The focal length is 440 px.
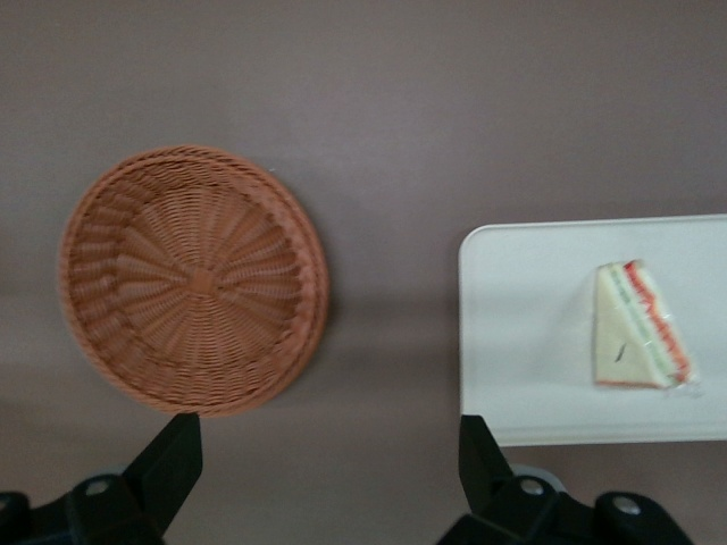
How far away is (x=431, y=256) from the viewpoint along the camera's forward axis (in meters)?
0.507

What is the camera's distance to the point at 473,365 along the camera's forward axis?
20.50 inches

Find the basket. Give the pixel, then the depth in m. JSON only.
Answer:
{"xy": [194, 278], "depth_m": 0.508}

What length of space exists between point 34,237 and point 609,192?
2.193 ft

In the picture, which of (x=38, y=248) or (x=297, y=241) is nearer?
(x=297, y=241)

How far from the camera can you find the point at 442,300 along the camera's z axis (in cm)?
51.4

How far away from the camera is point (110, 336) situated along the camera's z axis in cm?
50.3

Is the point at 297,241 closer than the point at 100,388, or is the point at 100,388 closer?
the point at 297,241

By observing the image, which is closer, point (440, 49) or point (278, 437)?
point (440, 49)

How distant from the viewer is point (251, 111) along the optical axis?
1.607 feet

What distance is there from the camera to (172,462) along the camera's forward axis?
12.6cm

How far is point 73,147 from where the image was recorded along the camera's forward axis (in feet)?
1.650

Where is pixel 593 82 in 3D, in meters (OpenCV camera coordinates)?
(0.246, -0.212, 0.474)

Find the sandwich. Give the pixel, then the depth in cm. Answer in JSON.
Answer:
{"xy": [636, 329], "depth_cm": 50.7}

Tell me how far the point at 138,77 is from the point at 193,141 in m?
0.092

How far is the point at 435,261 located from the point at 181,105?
0.337 m

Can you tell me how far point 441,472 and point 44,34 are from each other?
68.3cm

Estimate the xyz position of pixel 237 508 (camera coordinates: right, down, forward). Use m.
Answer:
(-0.165, 0.295, 0.562)

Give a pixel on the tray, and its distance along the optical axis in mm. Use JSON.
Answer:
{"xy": [511, 342], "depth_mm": 516}

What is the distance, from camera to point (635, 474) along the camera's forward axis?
21.10 inches
